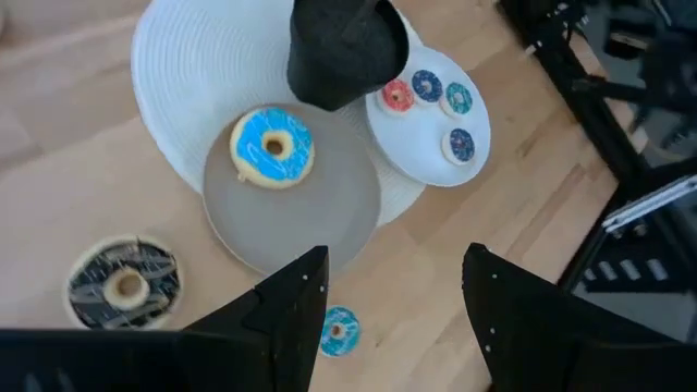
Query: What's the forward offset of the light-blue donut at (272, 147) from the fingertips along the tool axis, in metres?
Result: 0.258 metres.
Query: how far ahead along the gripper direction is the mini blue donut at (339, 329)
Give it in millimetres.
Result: 188 millimetres.
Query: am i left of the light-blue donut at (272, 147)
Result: No.
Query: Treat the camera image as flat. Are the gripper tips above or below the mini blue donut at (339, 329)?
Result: Above.
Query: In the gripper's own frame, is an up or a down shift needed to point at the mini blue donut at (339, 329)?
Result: Down.
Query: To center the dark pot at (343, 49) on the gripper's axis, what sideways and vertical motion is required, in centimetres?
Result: 1.9 centimetres to the left, 7.6 centimetres up.
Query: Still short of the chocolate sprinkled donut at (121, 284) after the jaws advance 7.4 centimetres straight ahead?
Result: Yes.
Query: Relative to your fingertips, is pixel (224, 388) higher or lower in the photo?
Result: Lower.
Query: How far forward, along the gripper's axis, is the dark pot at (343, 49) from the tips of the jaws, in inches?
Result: 10.8 inches.
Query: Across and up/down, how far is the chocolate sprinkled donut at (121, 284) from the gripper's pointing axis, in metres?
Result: 0.192 metres to the left, 0.101 metres down.
